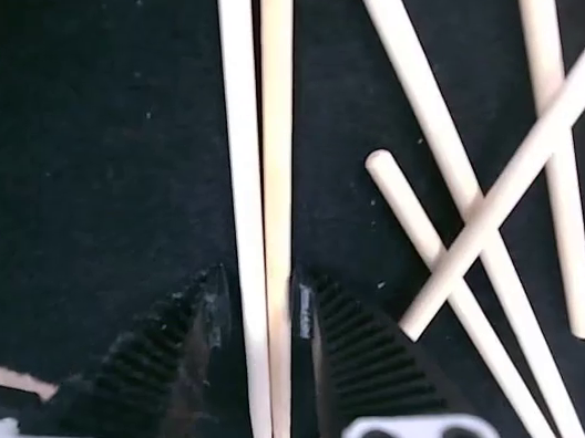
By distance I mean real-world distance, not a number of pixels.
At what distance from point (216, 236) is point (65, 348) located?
0.049m

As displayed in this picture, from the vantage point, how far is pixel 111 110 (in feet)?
0.328

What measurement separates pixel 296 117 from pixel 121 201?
42 mm

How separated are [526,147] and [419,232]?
2.9 cm

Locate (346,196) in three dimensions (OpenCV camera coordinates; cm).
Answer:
(1.2, -0.5, 11.3)

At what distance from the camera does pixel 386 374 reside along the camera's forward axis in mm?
93

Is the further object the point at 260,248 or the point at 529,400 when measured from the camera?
the point at 529,400

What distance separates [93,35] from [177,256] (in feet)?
0.163

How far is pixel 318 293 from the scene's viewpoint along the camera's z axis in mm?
111

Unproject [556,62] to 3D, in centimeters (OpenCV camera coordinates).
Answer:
(5.3, -3.1, 10.3)

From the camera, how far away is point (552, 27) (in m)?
0.100

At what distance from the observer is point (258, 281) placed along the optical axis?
118 millimetres

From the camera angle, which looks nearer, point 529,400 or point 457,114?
point 457,114

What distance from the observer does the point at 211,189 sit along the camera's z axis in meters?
0.109

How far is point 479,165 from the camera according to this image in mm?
113

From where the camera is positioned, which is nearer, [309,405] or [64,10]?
[64,10]

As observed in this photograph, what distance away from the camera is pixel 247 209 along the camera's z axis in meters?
0.111

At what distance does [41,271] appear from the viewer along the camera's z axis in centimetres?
11.3

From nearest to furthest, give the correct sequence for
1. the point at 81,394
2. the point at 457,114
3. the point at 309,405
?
the point at 81,394 → the point at 457,114 → the point at 309,405

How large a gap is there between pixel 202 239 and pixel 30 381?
6.0 centimetres

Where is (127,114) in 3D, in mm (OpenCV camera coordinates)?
(-33, -21, 101)

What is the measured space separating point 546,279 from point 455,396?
54 millimetres

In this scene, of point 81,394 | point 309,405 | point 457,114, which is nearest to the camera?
point 81,394
